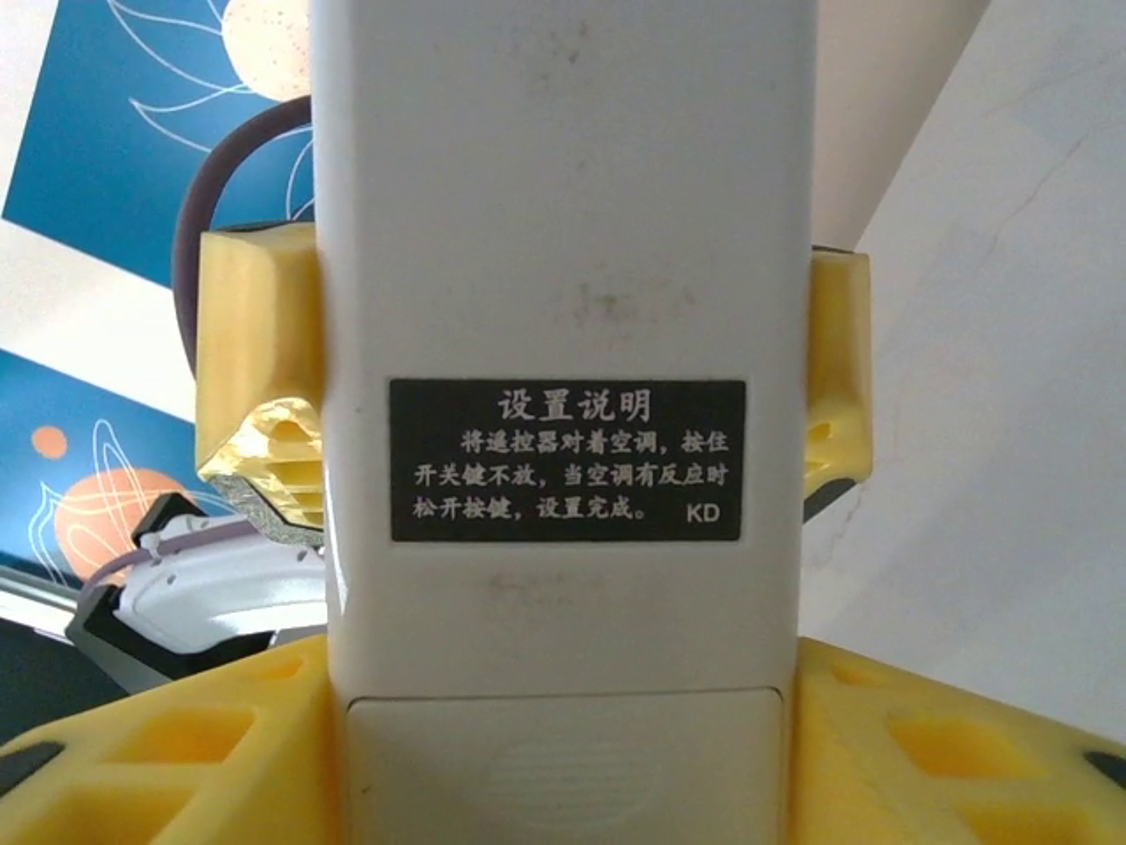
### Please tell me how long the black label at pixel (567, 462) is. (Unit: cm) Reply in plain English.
3.7 cm end to end.

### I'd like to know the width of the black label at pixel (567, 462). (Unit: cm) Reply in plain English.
That'd be about 1.7 cm.

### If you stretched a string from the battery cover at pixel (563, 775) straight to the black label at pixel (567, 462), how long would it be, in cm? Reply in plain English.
roughly 3.6 cm

